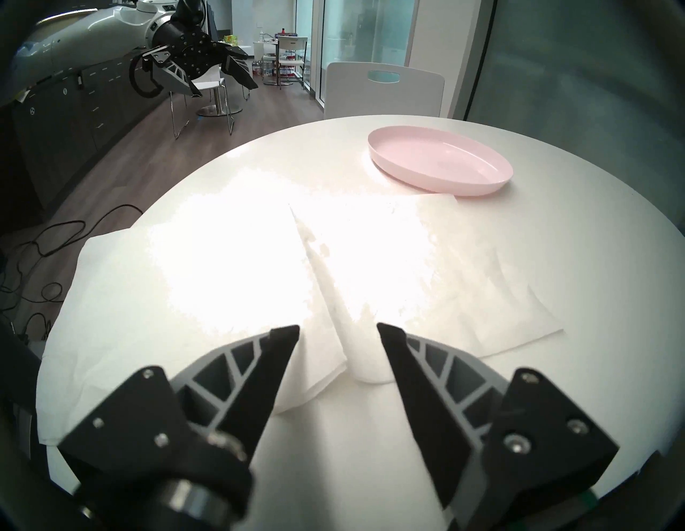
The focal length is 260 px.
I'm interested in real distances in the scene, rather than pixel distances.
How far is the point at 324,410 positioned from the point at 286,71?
19.291 ft

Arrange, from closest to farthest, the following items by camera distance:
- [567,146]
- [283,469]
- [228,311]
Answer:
[283,469] < [228,311] < [567,146]

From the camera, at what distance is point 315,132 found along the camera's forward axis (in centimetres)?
38.4

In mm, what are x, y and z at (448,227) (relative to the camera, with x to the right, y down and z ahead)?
(96, -28, 226)

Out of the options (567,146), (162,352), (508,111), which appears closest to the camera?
(162,352)

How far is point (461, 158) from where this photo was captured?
35.3 centimetres

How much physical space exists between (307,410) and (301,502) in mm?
37

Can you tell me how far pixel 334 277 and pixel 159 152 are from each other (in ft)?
9.044

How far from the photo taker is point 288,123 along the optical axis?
9.533 feet

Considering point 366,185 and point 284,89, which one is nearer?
point 366,185

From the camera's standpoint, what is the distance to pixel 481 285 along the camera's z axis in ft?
0.580

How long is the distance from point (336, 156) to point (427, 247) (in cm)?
18.3

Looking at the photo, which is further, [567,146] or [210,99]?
[210,99]

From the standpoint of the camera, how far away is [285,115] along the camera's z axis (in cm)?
313.5

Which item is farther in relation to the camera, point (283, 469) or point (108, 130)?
point (108, 130)

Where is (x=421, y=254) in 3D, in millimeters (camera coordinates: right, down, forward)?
(63, -4, 196)

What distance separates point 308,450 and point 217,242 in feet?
0.496

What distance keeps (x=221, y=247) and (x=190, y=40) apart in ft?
1.113

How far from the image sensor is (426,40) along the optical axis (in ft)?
3.591

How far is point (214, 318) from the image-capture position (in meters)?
0.143

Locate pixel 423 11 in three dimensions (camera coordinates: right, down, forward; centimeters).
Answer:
(41.2, -120.3, 104.7)

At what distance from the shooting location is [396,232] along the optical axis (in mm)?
214

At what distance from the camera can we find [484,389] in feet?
0.225
